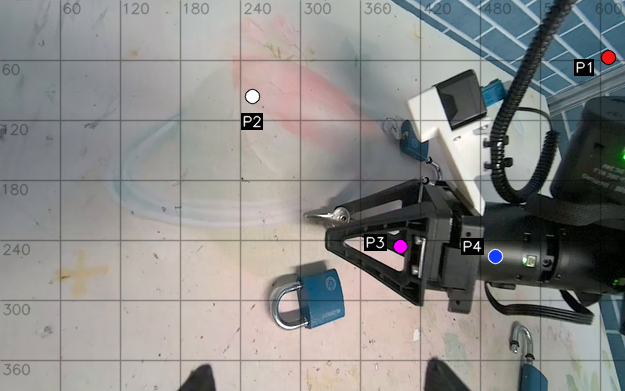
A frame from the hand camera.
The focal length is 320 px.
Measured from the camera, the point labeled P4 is 0.200 m away.
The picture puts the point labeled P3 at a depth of 0.233 m.
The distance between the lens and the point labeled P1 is 0.599 m.
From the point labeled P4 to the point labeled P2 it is 0.219 m.
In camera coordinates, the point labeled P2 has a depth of 0.275 m.
